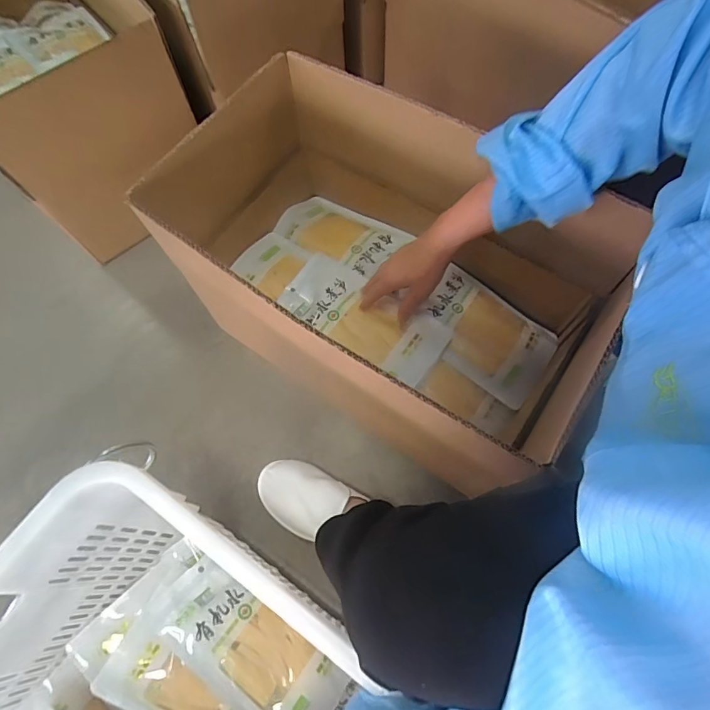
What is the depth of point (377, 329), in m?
0.645
